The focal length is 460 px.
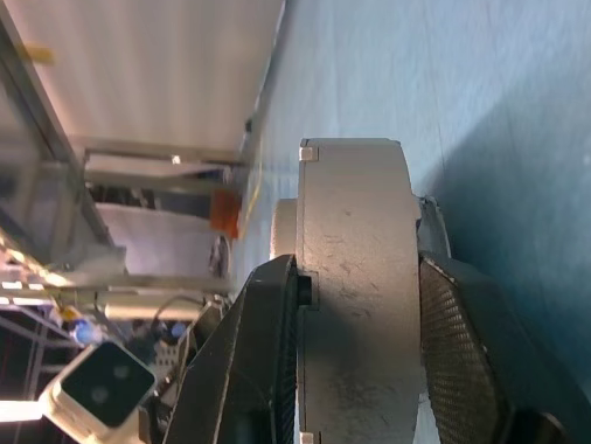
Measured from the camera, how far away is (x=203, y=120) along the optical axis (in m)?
0.97

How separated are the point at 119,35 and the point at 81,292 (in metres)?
0.56

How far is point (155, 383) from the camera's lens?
0.906 feet

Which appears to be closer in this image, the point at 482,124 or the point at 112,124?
the point at 482,124

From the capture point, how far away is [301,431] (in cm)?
9.8

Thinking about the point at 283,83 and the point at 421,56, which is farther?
the point at 283,83

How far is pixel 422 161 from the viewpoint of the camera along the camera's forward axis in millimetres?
184

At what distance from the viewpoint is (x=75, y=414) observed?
248mm

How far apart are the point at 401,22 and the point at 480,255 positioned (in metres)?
0.13

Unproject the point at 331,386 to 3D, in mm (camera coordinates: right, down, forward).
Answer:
(7, 34, 95)

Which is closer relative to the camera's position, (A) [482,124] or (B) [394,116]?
(A) [482,124]

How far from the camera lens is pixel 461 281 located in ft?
0.26

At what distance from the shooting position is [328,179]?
0.11 meters

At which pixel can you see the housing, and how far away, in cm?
[356,299], 9.2 cm

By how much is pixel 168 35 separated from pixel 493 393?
796mm

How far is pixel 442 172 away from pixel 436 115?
0.02 metres

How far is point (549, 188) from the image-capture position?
11.1 cm

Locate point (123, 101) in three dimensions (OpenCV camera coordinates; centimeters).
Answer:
(-33.9, -23.8, 90.7)
